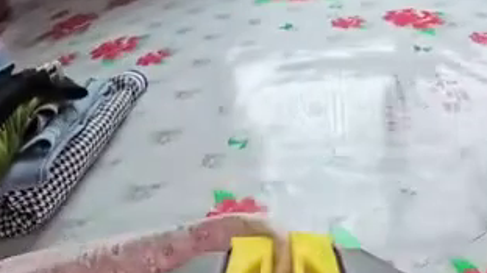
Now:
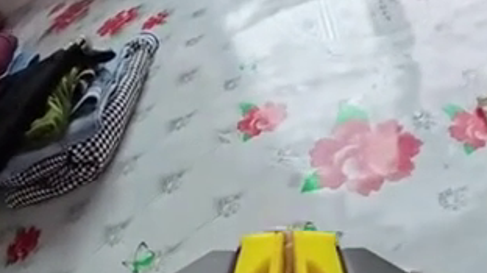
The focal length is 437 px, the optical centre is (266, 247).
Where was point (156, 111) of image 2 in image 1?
[121, 169]
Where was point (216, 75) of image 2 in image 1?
[199, 144]
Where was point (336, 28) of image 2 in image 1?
[346, 122]
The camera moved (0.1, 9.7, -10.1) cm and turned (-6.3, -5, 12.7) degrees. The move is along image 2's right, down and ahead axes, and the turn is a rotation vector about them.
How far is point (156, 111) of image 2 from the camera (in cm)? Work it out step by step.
Same point in image 1: (121, 169)
Lens distortion: too large to triangulate
Estimated depth ~ 73.7 cm
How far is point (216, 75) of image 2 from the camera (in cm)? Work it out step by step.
Same point in image 1: (199, 144)
Lens distortion: too large to triangulate
Estimated depth ~ 73.2 cm
